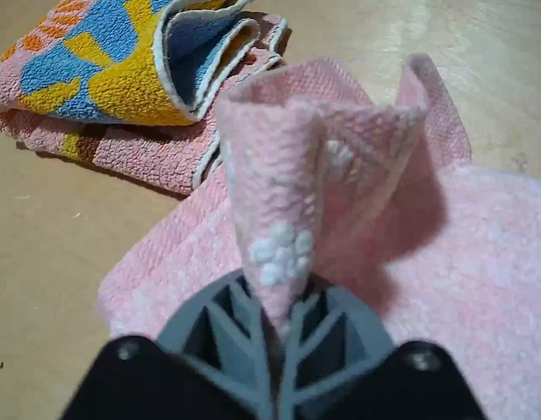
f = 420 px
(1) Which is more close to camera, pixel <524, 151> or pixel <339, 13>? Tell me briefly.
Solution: That's pixel <524, 151>.
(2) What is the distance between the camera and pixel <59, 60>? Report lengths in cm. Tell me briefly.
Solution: Its depth is about 24.4 cm.
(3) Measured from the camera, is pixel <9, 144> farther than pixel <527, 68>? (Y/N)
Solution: Y
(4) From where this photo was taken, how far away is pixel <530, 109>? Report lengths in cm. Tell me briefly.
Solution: It's roughly 23.3 cm from the lens.
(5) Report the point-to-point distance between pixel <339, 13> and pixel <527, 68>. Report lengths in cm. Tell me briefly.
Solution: 14.5 cm
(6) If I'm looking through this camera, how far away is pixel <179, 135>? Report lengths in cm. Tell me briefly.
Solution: Pixel <179, 135> sits about 24.0 cm away.
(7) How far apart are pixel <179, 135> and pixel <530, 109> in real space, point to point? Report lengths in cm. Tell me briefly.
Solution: Estimated: 21.0 cm.
